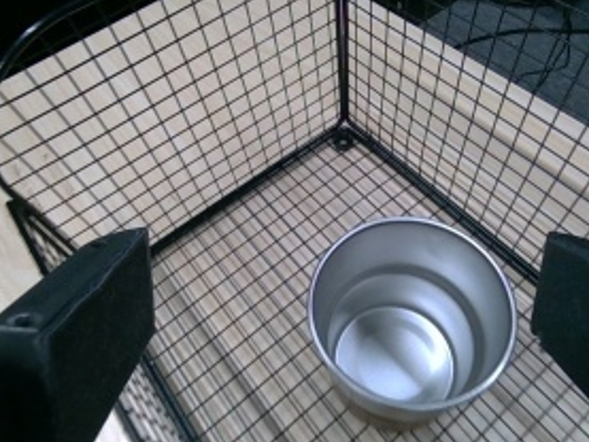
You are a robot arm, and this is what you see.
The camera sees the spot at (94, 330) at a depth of 69 mm.
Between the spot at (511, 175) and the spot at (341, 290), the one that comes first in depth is the spot at (341, 290).
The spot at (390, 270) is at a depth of 229 mm.
